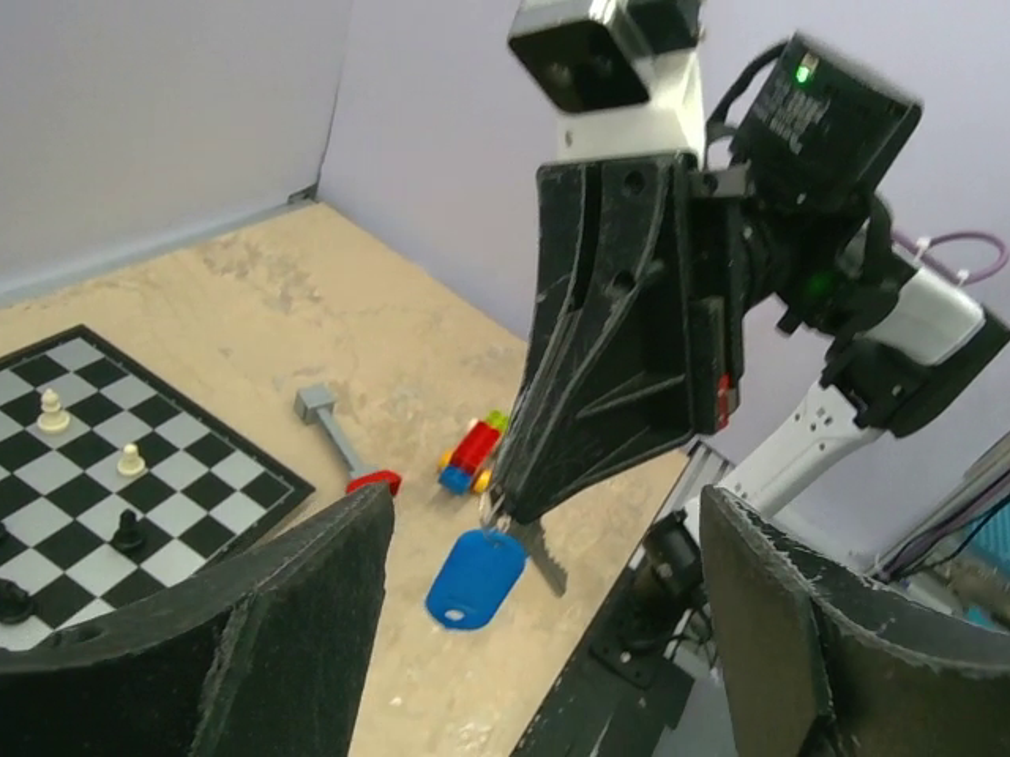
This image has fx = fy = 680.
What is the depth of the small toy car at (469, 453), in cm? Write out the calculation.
Actual size ≈ 8.7 cm
Opposite edges: (457, 494), (480, 420)
Size in the image = sqrt((480 - 457)^2 + (494 - 420)^2) = 77 px
Distance = focal length * actual size / size in the image = 680 * 8.7 / 77 = 76.8 cm
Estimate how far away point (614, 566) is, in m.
0.790
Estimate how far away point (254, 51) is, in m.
0.842
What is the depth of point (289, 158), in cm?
101.0
